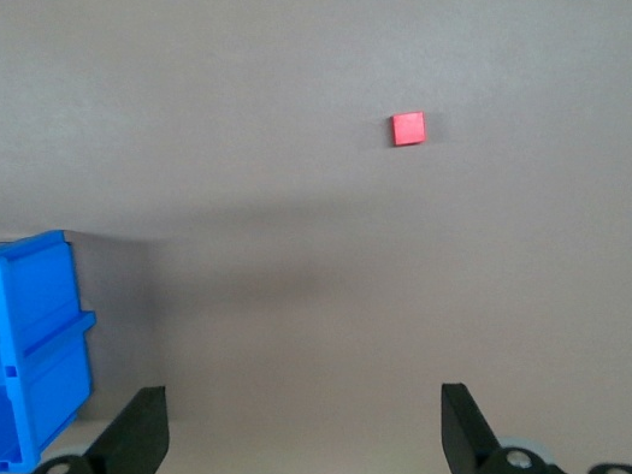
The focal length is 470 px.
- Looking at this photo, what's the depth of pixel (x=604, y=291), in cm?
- 58 cm
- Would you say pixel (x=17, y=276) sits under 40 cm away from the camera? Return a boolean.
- false
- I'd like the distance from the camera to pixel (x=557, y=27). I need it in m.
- 0.52 m
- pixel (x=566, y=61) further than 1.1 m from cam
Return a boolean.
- false
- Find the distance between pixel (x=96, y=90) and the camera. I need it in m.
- 0.58 m
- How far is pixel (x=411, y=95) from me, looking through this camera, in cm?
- 55 cm
